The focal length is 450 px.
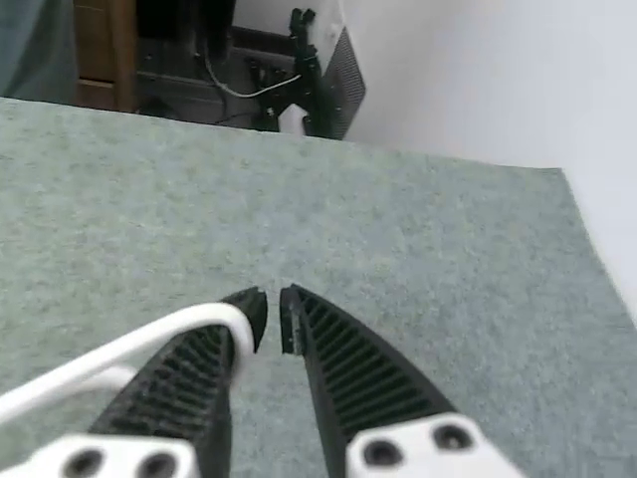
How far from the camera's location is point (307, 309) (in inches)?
4.86

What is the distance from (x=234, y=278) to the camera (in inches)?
12.30

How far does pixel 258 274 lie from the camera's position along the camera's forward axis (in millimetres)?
319

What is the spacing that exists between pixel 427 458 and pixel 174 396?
4.9cm

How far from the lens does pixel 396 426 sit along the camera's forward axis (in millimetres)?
82

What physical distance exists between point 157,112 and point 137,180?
107.7 centimetres

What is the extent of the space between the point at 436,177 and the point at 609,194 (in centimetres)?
16.3

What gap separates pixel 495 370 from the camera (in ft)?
1.076

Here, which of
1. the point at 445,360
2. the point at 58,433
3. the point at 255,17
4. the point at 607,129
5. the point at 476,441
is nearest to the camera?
the point at 476,441

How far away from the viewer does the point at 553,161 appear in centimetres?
48.2

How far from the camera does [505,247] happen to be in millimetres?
396

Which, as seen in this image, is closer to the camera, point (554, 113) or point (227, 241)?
point (227, 241)

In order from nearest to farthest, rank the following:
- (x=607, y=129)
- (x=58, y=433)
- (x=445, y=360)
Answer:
(x=58, y=433)
(x=445, y=360)
(x=607, y=129)

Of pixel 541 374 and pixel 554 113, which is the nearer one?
pixel 541 374

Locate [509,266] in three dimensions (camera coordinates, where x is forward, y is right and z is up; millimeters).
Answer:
(385, 167, -27)

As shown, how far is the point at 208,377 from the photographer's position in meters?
0.095

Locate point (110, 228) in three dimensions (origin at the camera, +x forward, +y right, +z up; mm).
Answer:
(307, -137, 4)

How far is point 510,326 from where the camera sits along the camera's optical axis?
1.155 ft

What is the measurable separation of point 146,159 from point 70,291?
0.379 ft

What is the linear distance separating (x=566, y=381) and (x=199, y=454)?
34.4 cm

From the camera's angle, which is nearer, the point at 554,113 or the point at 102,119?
the point at 102,119

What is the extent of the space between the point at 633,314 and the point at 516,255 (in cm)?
11.4

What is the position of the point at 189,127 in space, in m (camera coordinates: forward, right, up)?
(0.373, -0.101, 0.087)
